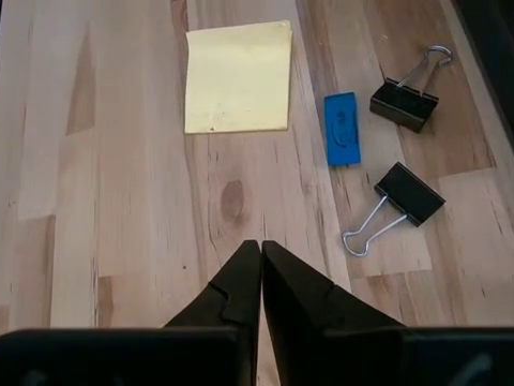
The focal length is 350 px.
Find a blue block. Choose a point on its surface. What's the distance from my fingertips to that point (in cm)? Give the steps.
Where the fingertips would meet: pixel (263, 253), depth ≈ 10.9 cm
Blue block: pixel (343, 128), depth ≈ 21.4 cm
Ahead = object depth − fingertip depth = 21.4 − 10.9 = 10.5 cm
Right of the fingertips ≈ 5.9 cm
Down from the fingertips ≈ -5.9 cm
Distance = √(ahead² + right² + down²) = √(10.5² + 5.9² + (-5.9)²) = 13.4 cm
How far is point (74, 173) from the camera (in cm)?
29.0
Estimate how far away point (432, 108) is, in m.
0.20
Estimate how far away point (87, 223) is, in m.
0.27
